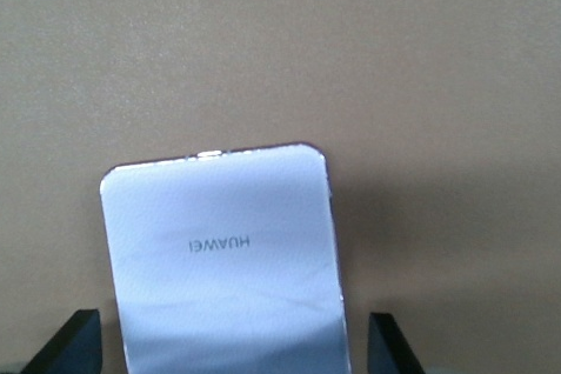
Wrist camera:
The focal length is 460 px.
> From fingertips to the pale lavender-white phone located at (x=225, y=274), what's the distance?
3.1cm
